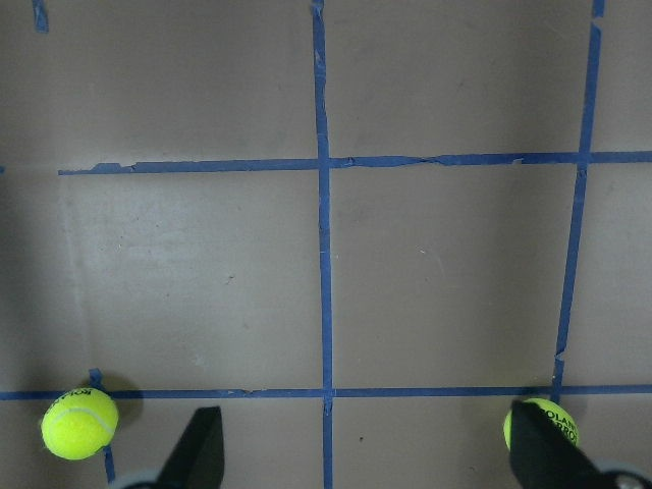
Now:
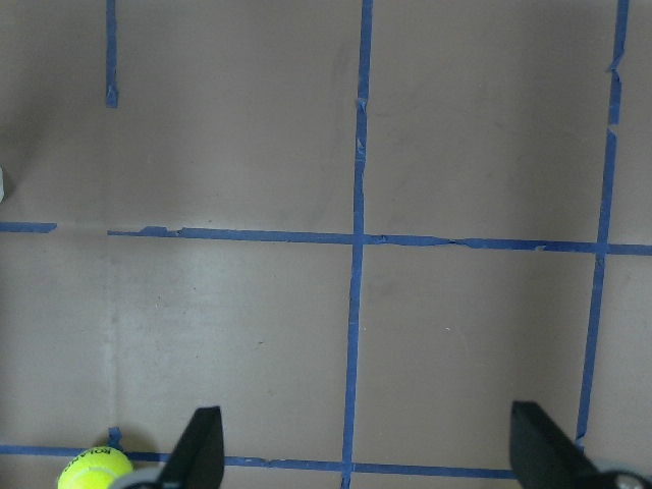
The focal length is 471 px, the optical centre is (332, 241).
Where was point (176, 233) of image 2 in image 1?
[130, 169]
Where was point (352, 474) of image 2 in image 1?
[334, 399]
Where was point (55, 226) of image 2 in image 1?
[3, 169]
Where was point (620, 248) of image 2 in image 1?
[604, 156]
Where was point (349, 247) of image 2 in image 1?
[315, 172]
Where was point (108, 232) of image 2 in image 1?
[59, 172]
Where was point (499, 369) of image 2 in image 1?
[477, 289]
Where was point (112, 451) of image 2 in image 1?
[93, 392]
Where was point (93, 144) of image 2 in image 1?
[28, 76]
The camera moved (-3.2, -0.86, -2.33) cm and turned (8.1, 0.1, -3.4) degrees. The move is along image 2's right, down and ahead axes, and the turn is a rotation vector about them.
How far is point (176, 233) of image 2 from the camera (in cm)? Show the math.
In image 1: (130, 169)
Lens distortion: small
With the camera's turn undone = (130, 169) rotated by (-8.1, -0.1, 3.4) degrees = (134, 224)
Disparity in x = 134 - 176 = -42 px
Pixels from centre = 134 - 332 = -198 px
Depth = (focal length * move right - pixels from centre * move ahead) / disparity = (471 * (-3.2) - (-198) * (-2.33)) / (-42) = (-1507.2 - 461.34) / (-42) = -1968.54 / (-42) = 46.9 cm
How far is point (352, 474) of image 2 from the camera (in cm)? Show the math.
In image 1: (334, 399)
Lens distortion: small
With the camera's turn undone = (334, 399) rotated by (-8.1, -0.1, 3.4) degrees = (321, 477)
Disparity in x = 321 - 352 = -31 px
Pixels from centre = 321 - 332 = -11 px
Depth = (focal length * move right - pixels from centre * move ahead) / disparity = (471 * (-3.2) - (-11) * (-2.33)) / (-31) = (-1507.2 - 25.63) / (-31) = -1532.83 / (-31) = 49.4 cm
